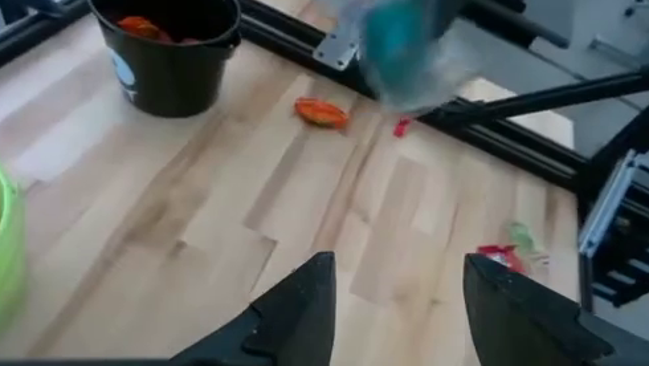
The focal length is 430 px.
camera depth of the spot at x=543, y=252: 20.7 inches
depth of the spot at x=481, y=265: 3.7 inches
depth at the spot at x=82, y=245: 15.9 inches
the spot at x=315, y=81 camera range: 24.4 inches
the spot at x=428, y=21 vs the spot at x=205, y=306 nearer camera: the spot at x=428, y=21
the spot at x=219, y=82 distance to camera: 20.4 inches
